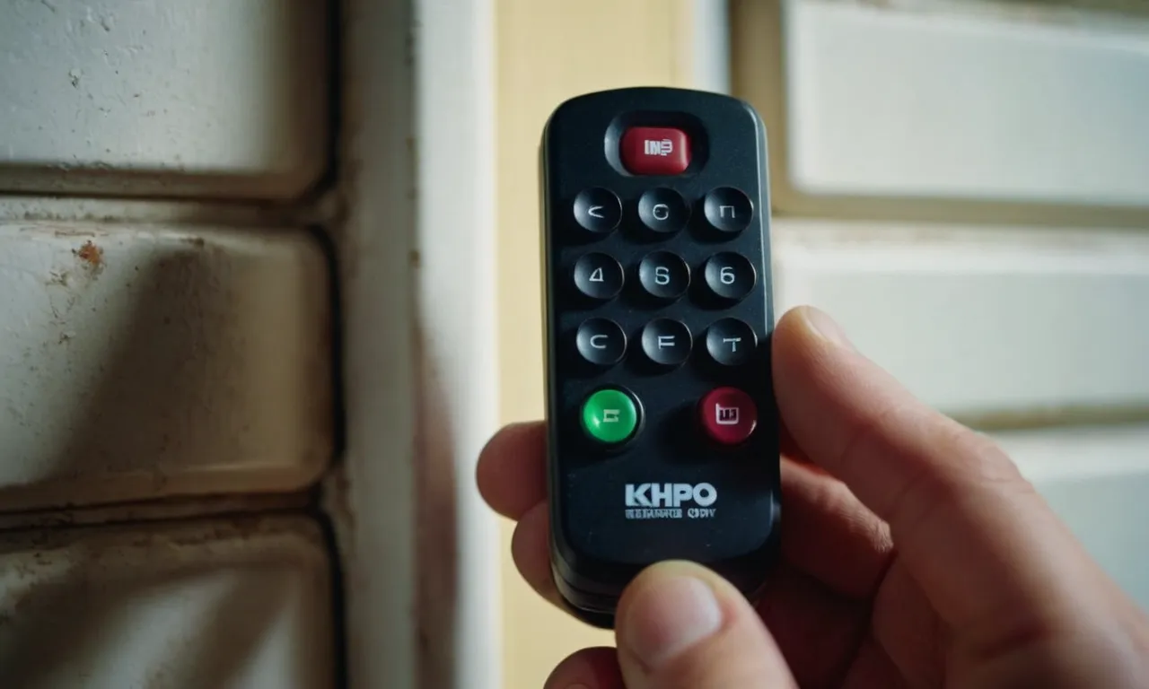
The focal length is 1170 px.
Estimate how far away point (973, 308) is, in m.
0.26
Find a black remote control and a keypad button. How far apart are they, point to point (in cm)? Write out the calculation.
Black remote control: pixel (655, 340), depth ≈ 19.4 cm
Keypad button: pixel (655, 151), depth ≈ 19.8 cm
Difference in the image plane ≈ 3.2 cm
Depth difference = 19.8 - 19.4 = 0.4 cm
Distance = sqrt(difference in the image plane^2 + depth difference^2) = sqrt(3.2^2 + 0.4^2) = 3.2 cm
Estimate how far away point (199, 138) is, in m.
0.20
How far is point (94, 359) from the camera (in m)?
0.20
